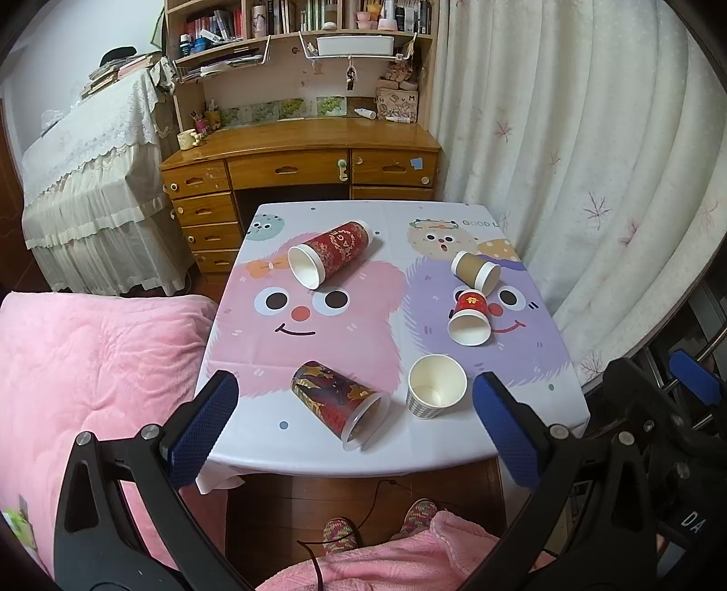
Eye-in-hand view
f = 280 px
What is the true 3D distance from pixel (374, 158) to pixel (470, 387)? Answer in centimeters. Number only. -> 91.8
Distance of pixel (470, 387) from the lens? Answer in centimeters. Number only. -> 40.8
What distance is pixel (259, 415) from the camera at? Answer in centimeters. Number only. -> 37.7
What's the camera depth reading for pixel (369, 146)? Answer in centimeters. Number only. -> 99.0
How far does pixel (329, 84) lie from the point of view of this shot? Answer in centimeters. Number only. -> 123.6
please estimate depth for pixel (374, 158)
Answer in centimeters. Number only. -> 102.6
